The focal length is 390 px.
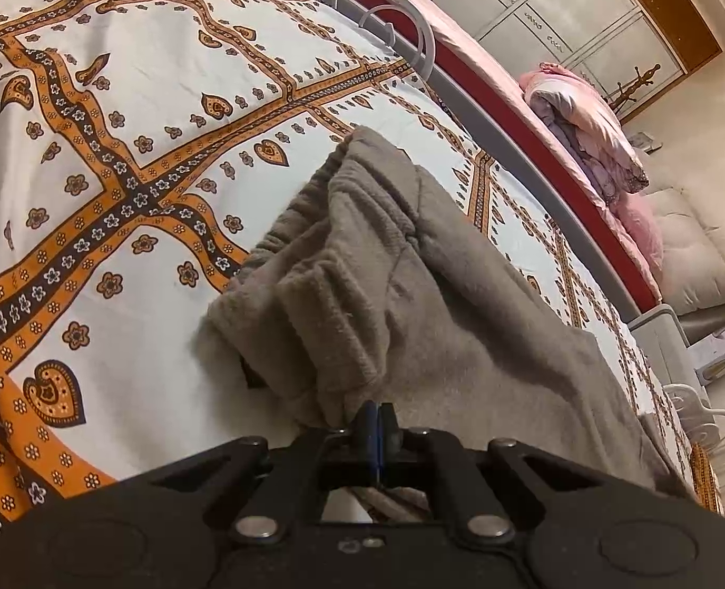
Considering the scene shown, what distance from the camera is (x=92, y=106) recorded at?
154 mm

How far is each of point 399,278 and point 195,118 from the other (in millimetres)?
160

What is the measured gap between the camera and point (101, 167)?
0.149m

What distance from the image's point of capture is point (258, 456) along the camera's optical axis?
0.085 m

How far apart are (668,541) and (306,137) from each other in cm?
30.3

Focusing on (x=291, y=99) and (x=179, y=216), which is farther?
(x=291, y=99)

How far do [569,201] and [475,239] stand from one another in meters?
1.149

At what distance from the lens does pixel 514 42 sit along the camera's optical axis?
2.937 m

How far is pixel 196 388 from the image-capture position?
0.134 m

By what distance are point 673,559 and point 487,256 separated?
0.214 metres

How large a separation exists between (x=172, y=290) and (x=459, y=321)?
14.6 centimetres

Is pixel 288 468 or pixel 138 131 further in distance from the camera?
pixel 138 131

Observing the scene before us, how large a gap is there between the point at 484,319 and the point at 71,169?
0.229 metres

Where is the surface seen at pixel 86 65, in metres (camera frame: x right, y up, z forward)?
(-0.167, 0.142, 0.162)

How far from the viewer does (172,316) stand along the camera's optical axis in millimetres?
142

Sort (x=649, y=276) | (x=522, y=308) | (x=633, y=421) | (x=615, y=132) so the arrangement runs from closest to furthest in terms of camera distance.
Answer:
(x=522, y=308)
(x=633, y=421)
(x=615, y=132)
(x=649, y=276)

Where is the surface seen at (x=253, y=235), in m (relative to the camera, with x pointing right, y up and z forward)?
(-0.056, 0.031, 0.196)

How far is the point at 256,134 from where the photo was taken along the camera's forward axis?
9.60 inches

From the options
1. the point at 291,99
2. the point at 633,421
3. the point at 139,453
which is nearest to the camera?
the point at 139,453

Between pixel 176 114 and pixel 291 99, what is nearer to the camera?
pixel 176 114

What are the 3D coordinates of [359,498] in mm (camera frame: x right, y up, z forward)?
(-2, -83, 147)

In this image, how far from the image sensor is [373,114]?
381mm

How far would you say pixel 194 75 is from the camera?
0.740ft
